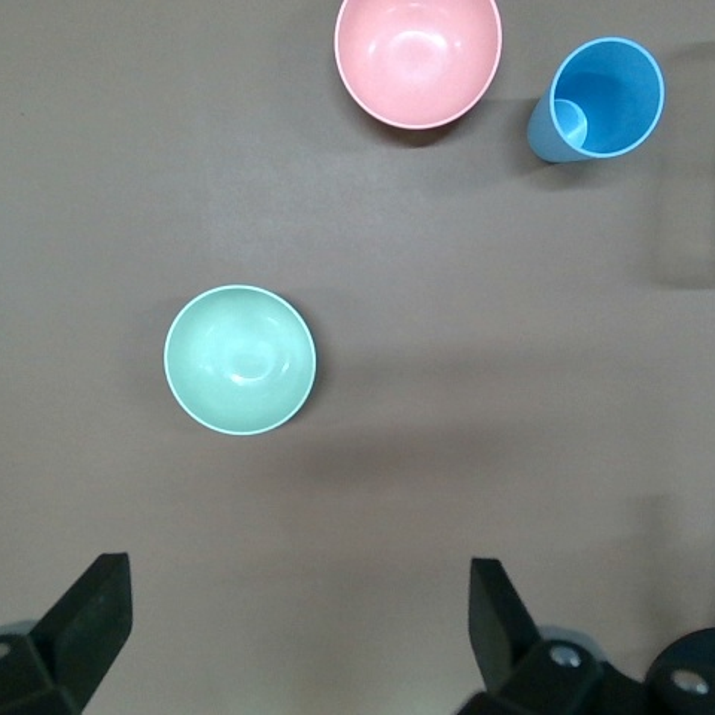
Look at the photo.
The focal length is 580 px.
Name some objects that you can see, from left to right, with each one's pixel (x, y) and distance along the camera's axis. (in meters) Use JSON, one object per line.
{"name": "green bowl", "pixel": [239, 359], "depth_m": 0.558}
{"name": "pink bowl", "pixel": [410, 64], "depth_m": 0.504}
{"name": "blue cup", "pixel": [605, 99], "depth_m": 0.476}

